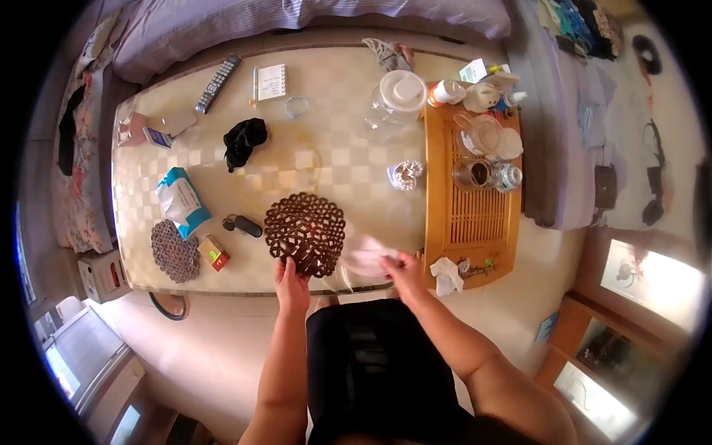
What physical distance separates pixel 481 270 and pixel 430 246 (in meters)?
0.196

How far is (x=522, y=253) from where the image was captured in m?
1.265

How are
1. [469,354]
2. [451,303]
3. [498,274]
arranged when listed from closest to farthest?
[469,354], [498,274], [451,303]

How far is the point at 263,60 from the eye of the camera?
465 millimetres

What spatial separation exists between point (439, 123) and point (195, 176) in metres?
0.656

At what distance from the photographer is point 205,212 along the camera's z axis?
0.495m

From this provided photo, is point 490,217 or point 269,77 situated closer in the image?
point 269,77

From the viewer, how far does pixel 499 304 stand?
4.224 ft

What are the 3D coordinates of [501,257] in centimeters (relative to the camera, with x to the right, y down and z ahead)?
(41.6, 12.4, 59.5)

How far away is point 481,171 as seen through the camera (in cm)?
53.7

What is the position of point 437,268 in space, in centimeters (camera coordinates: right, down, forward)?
(18.3, 13.2, 54.7)

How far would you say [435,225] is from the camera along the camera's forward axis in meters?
0.543

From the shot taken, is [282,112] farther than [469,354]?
Yes

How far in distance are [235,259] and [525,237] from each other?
5.295 feet

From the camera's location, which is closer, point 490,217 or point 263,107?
point 263,107

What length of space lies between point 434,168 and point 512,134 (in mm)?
221

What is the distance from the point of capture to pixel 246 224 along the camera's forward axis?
52.6cm

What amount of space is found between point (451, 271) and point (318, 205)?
14.81 inches

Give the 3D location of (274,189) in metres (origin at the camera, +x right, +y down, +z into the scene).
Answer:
(-0.221, -0.068, 0.525)

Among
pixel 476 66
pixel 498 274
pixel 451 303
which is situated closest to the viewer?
pixel 476 66

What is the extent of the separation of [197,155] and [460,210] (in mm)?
719

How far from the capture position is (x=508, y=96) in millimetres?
442

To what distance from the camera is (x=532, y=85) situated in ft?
2.710
